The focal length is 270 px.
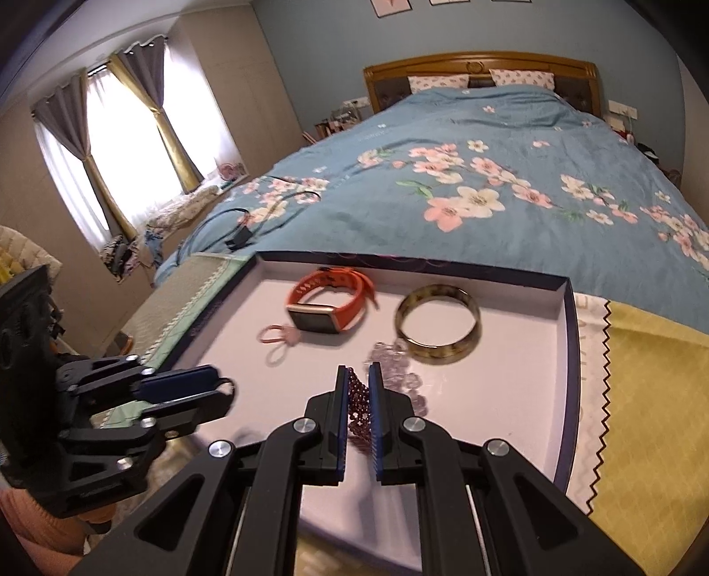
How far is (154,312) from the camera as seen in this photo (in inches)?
13.51

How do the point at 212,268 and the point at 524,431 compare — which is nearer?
the point at 524,431

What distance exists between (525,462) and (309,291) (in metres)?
0.217

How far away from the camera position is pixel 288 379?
7.60 inches

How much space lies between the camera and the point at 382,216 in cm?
43.0

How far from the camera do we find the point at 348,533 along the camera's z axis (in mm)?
109

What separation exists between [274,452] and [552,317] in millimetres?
192

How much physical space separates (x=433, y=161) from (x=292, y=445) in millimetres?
621

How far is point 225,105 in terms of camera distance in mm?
1672

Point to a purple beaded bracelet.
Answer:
[357, 406]

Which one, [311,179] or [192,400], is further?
[311,179]

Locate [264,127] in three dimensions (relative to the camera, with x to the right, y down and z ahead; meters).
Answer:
(-0.872, -1.705, 2.068)

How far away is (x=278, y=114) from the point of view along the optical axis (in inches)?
84.27

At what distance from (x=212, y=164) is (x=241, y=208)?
1979 millimetres

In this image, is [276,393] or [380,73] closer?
[276,393]

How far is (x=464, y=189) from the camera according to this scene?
432 millimetres

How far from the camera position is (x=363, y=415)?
0.410 feet

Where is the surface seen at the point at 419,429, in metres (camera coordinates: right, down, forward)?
(0.019, 0.038, 0.076)
